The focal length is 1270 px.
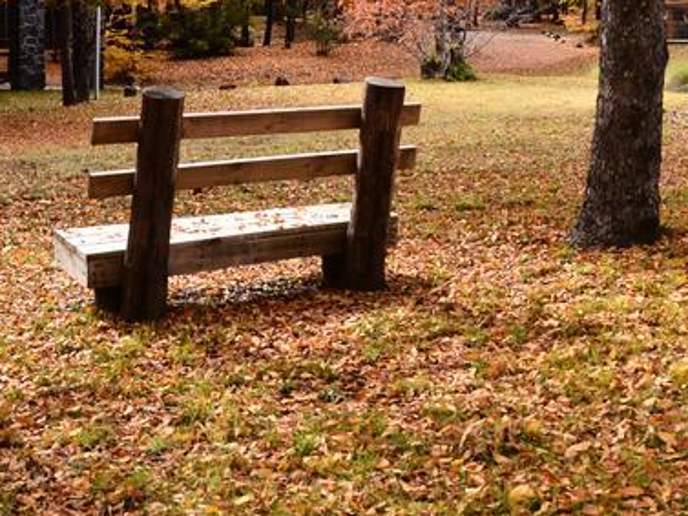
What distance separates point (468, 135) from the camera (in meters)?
16.7

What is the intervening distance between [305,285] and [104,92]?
831 inches

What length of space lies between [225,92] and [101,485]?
21.5 meters

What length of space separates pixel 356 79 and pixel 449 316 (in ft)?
74.9

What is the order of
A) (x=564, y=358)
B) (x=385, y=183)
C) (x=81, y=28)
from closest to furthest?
(x=564, y=358), (x=385, y=183), (x=81, y=28)

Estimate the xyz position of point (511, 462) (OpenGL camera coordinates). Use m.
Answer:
(0.70, -0.84, -5.32)

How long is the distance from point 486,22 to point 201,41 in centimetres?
760

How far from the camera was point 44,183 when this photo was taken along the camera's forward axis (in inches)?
510

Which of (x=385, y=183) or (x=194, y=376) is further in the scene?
(x=385, y=183)

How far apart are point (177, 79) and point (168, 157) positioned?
24.4 m

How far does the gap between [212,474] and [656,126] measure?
4686 mm

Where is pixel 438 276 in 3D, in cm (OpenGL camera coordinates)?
(62, -12, -832)

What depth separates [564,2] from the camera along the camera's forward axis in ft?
134

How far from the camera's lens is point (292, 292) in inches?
314

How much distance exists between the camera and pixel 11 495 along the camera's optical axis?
5.36m

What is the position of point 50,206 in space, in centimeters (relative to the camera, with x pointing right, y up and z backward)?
(-251, 47, -1157)

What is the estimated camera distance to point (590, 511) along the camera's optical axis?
481 centimetres

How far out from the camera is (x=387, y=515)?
4.92 metres

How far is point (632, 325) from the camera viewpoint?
275 inches

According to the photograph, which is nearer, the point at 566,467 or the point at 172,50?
the point at 566,467

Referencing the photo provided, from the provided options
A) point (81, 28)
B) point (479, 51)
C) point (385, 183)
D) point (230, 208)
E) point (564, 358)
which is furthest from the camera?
point (479, 51)

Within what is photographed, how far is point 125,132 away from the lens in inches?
268

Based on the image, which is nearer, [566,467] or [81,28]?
[566,467]
